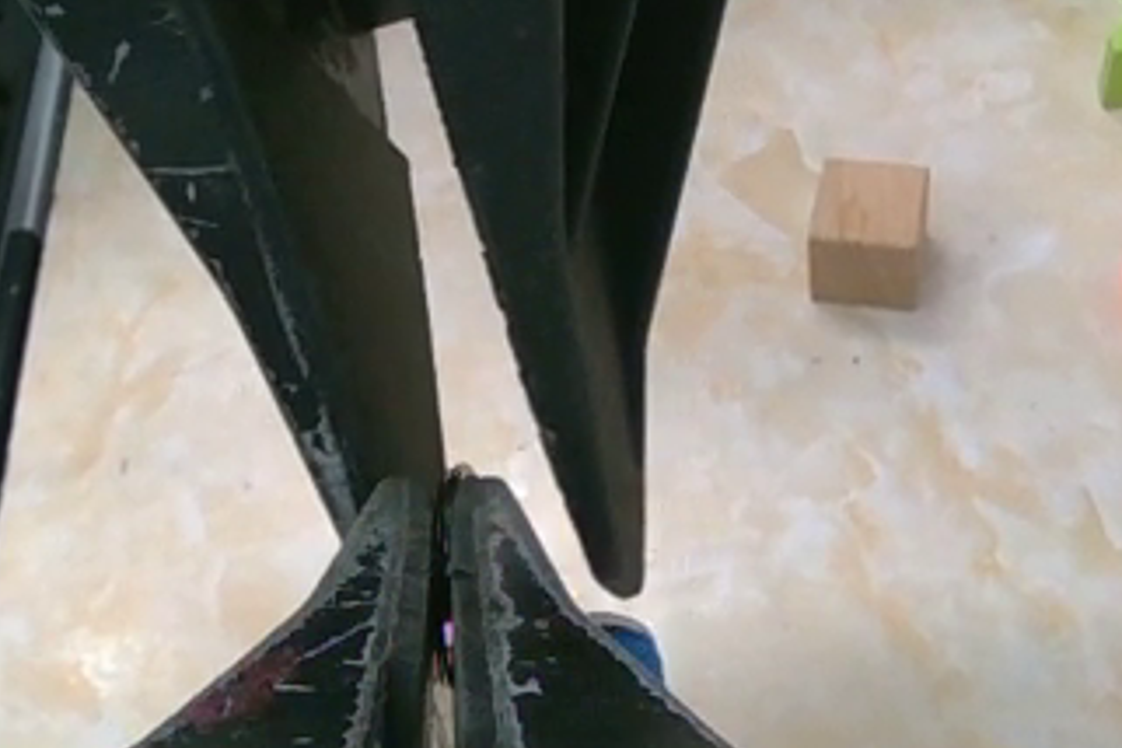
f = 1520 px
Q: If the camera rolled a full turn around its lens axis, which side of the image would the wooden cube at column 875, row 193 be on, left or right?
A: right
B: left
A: A: right
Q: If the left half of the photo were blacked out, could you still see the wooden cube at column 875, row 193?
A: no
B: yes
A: B: yes
